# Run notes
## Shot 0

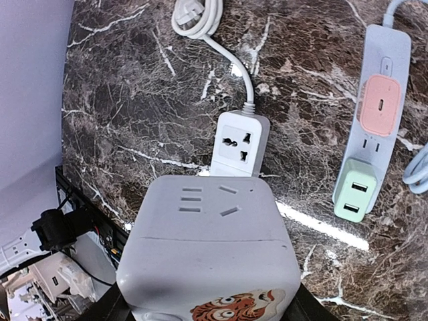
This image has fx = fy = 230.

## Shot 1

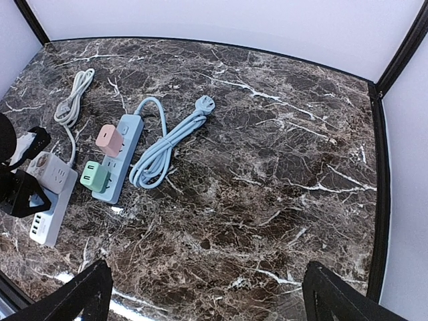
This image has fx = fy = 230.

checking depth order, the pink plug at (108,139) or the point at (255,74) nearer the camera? pink plug at (108,139)
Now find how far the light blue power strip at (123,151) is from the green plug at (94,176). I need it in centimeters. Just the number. 8.1
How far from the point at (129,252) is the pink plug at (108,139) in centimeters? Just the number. 18.8
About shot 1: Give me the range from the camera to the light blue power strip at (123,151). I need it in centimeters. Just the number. 39.0
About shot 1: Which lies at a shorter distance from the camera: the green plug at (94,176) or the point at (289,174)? green plug at (94,176)
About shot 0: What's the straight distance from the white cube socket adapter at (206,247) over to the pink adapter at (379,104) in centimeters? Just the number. 15.0
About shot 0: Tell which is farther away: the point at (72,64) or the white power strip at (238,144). point at (72,64)
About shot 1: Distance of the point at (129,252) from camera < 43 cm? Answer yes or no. Yes.
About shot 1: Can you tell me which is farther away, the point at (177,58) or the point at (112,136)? point at (177,58)
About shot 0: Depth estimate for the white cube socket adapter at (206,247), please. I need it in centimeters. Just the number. 6.6
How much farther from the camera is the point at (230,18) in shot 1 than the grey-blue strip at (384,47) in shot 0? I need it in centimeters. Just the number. 35.3
